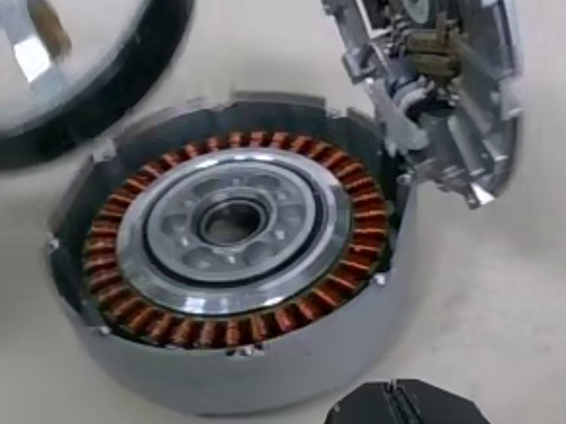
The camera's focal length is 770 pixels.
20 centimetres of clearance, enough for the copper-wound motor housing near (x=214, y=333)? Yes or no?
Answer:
yes
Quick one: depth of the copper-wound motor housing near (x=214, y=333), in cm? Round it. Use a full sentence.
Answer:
The range from the camera to the copper-wound motor housing near (x=214, y=333) is 18 centimetres.
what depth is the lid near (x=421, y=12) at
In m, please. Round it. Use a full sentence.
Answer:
The camera sees the lid near (x=421, y=12) at a depth of 0.16 metres.
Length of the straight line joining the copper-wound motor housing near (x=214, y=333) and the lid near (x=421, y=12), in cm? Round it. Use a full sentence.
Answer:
The distance from the copper-wound motor housing near (x=214, y=333) to the lid near (x=421, y=12) is 8 centimetres.
